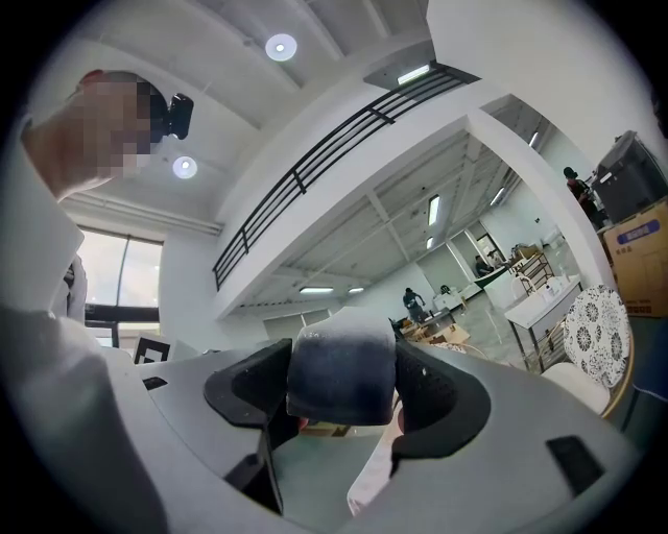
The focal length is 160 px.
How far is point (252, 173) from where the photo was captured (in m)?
2.952

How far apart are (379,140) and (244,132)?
11.089 ft

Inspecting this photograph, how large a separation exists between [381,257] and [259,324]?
3.803 m

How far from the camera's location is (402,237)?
3.970 m

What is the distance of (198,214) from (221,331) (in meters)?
3.169

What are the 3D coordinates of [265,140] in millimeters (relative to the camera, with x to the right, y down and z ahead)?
(-1714, -2903, 2863)

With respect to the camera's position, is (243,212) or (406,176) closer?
(406,176)

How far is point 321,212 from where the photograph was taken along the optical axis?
1639 millimetres

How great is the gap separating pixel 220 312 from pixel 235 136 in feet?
12.866

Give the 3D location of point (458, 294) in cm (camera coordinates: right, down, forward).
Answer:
(441.5, 107.2, 500.3)

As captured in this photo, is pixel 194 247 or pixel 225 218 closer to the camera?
pixel 194 247

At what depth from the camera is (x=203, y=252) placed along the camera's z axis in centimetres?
318.5

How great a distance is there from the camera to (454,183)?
2.572 metres

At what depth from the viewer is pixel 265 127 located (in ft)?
9.585

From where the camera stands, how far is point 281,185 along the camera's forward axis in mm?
2321

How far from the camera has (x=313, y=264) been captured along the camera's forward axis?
3150 mm

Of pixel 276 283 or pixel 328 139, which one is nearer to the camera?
pixel 328 139
